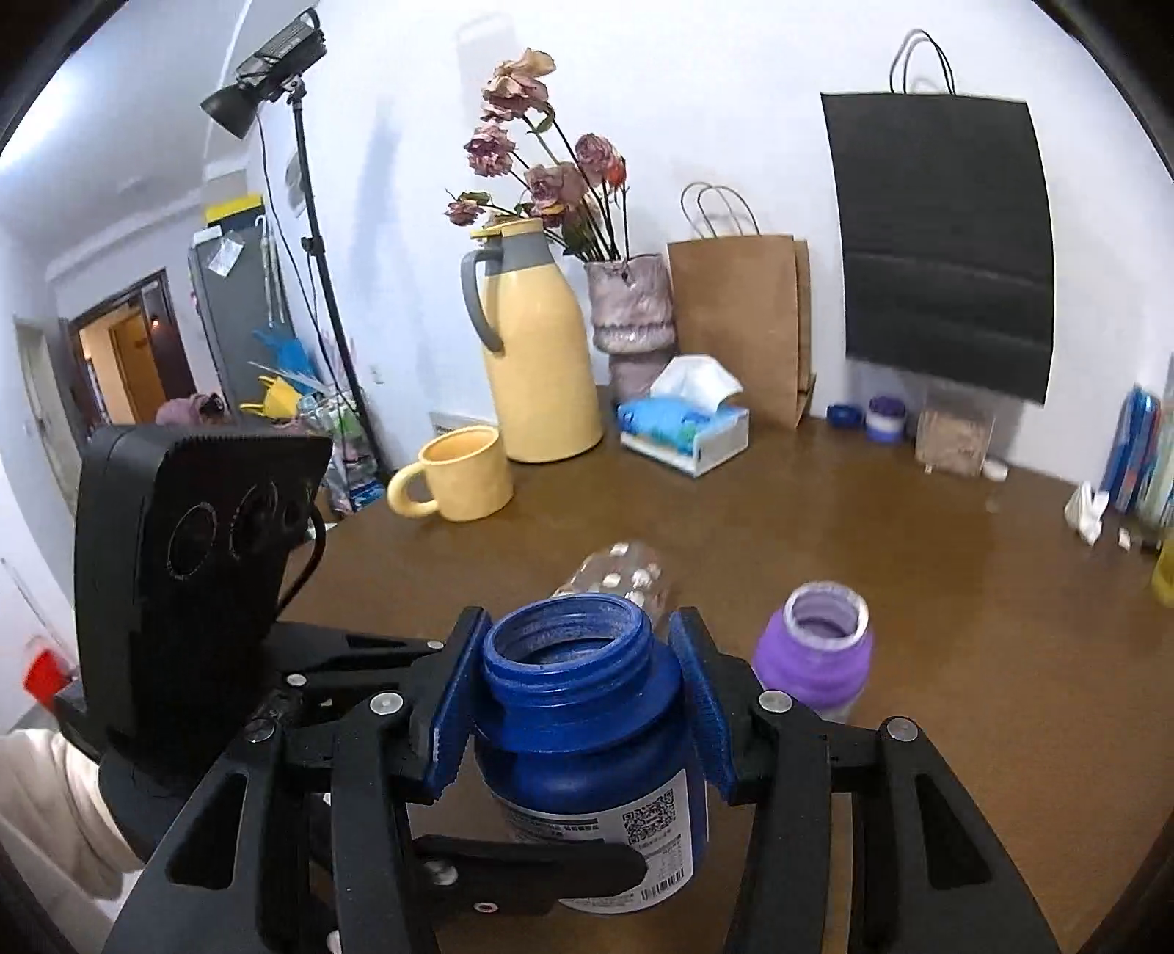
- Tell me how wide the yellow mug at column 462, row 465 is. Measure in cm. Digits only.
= 13.9
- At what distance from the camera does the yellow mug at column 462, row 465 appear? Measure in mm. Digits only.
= 458
